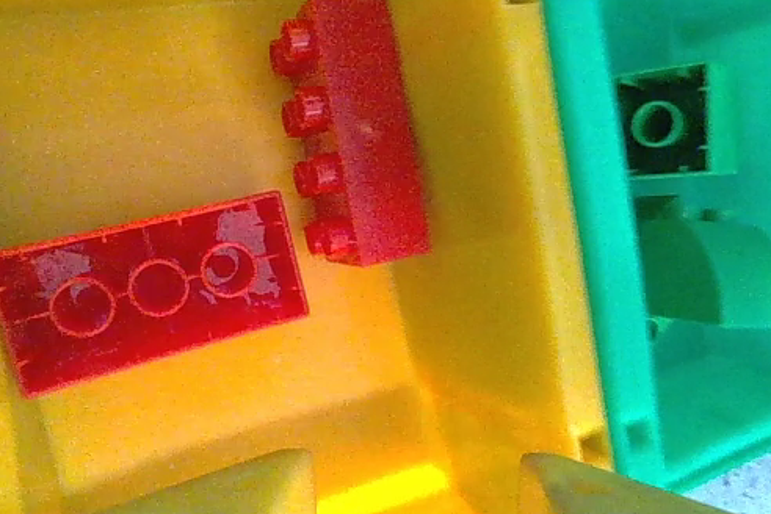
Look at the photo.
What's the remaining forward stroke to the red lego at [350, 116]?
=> approximately 7.5 cm
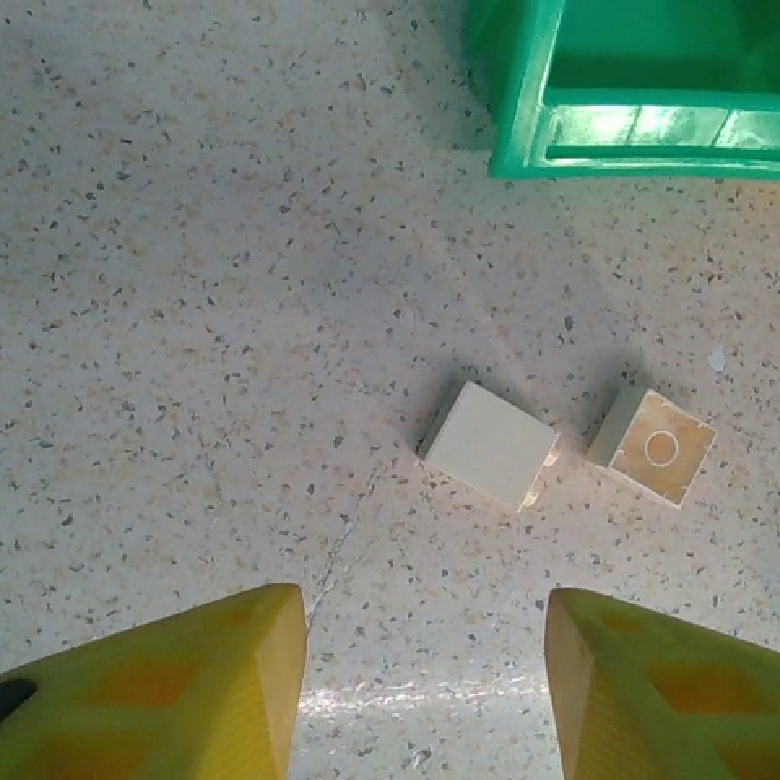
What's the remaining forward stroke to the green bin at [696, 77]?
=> approximately 20.2 cm
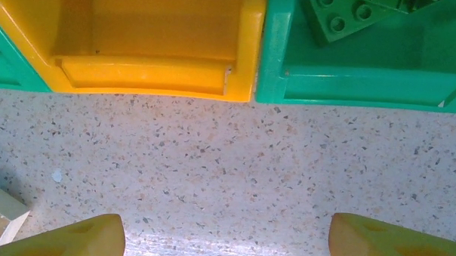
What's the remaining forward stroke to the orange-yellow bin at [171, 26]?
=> approximately 13.4 cm
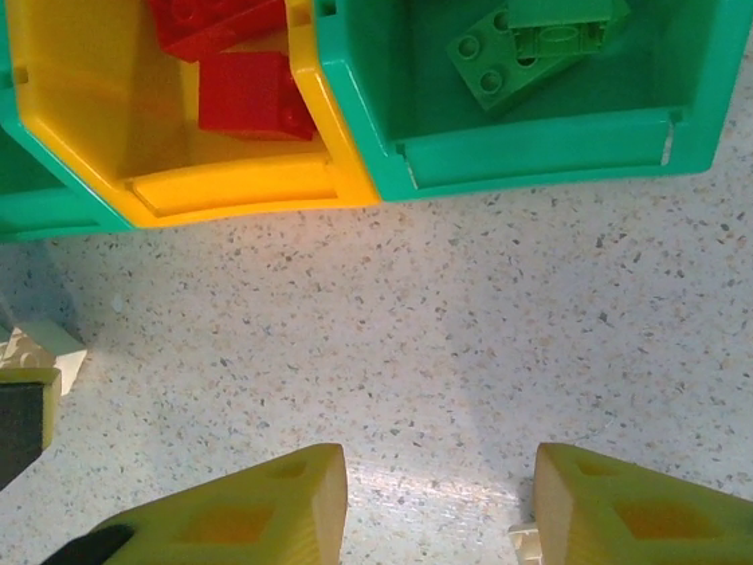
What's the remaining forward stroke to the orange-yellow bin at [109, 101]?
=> approximately 16.2 cm
